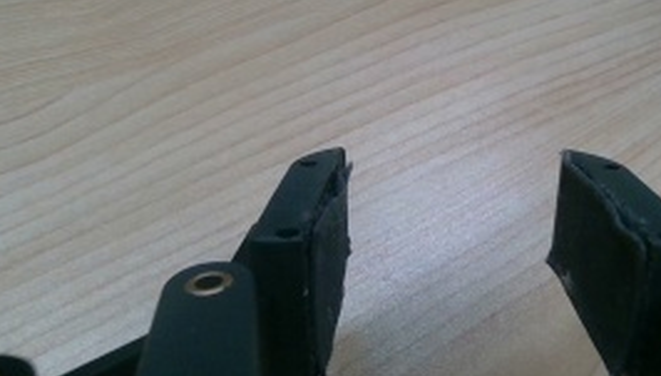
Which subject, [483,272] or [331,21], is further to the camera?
[331,21]

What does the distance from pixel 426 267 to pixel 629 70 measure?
103mm

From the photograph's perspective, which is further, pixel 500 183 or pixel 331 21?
pixel 331 21

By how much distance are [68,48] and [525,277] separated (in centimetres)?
15.5

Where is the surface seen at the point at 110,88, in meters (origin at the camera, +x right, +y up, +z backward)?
(-0.065, 0.030, -0.169)

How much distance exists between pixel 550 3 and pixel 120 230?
161 millimetres

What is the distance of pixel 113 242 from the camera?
0.448ft

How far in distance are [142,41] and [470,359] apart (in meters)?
0.14

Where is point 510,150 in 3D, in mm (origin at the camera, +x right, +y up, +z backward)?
(51, 11, -148)

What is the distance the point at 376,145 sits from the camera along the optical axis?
0.495 ft

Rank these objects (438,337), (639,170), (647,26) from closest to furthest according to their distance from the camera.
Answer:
(438,337) → (639,170) → (647,26)

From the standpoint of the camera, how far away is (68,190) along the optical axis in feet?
0.48

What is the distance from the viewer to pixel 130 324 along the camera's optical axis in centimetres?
12.4

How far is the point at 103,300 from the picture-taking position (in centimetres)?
12.8

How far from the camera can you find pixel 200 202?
0.466 ft

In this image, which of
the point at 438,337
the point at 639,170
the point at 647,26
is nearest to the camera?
the point at 438,337

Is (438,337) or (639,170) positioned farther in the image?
(639,170)

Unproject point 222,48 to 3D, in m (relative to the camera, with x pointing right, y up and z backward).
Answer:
(-0.034, 0.045, -0.178)

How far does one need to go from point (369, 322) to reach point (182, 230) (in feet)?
0.17

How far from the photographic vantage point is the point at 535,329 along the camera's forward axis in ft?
0.38

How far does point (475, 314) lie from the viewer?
12.0 centimetres

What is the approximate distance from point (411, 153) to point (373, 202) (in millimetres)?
20

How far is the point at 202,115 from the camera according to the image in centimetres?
16.0
